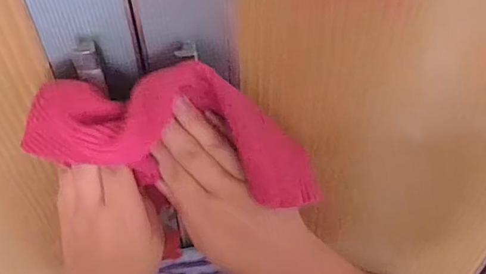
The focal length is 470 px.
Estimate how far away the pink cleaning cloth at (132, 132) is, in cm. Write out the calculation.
Edge pixels: (26, 121), (313, 172)
Physical span ≈ 18.5 cm
Apparent span = √((313 − 26)² + (172 − 121)²) = 291 px
Distance = focal length × physical span / apparent span = 470 × 18.5 / 291 = 29.9 cm
